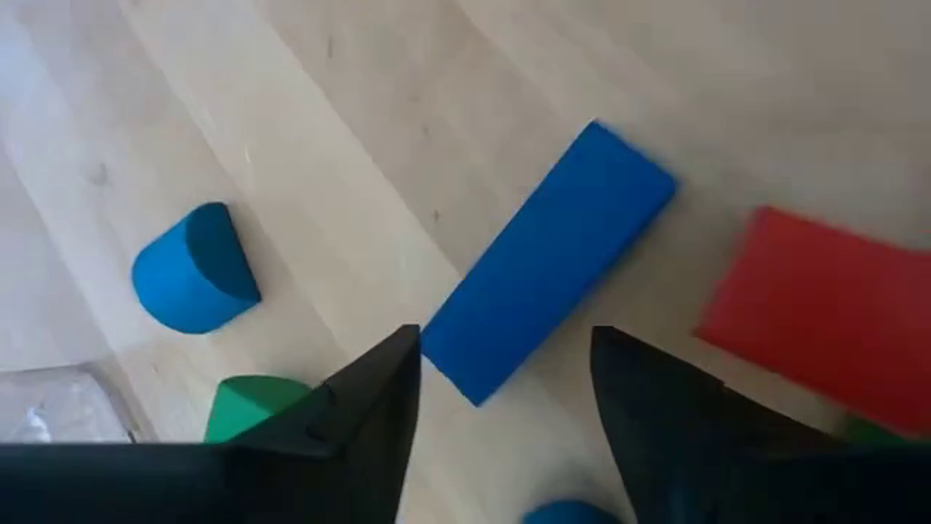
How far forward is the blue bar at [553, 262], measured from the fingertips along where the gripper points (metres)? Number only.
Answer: 0.006
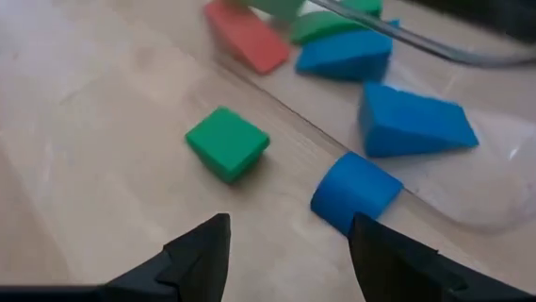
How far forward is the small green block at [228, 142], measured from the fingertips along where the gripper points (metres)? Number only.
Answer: 0.064
